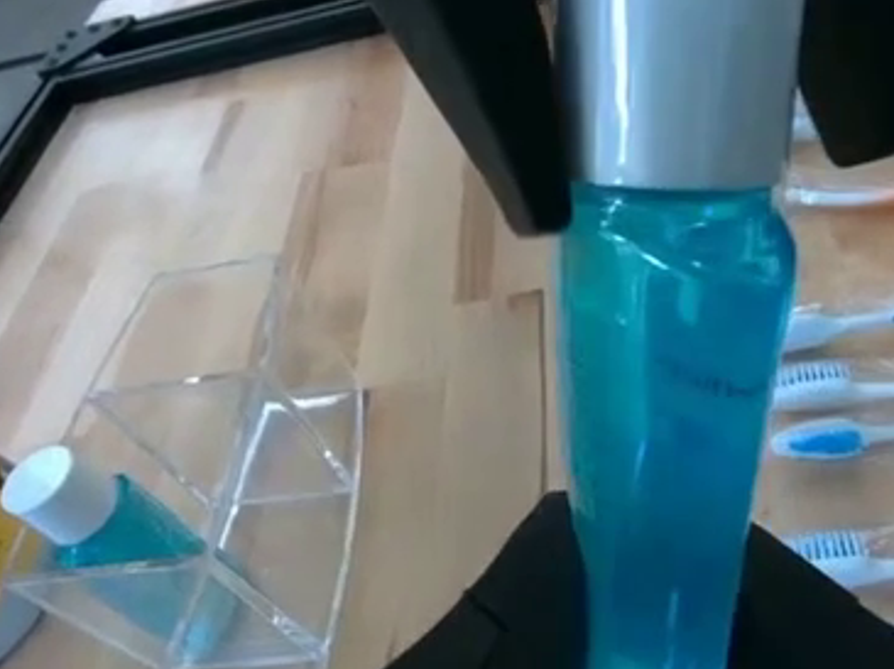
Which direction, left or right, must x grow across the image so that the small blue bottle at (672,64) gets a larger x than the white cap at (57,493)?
right

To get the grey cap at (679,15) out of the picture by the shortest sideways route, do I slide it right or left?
right

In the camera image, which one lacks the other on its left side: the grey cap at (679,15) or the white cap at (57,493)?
the white cap

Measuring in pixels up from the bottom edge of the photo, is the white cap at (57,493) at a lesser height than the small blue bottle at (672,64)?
yes

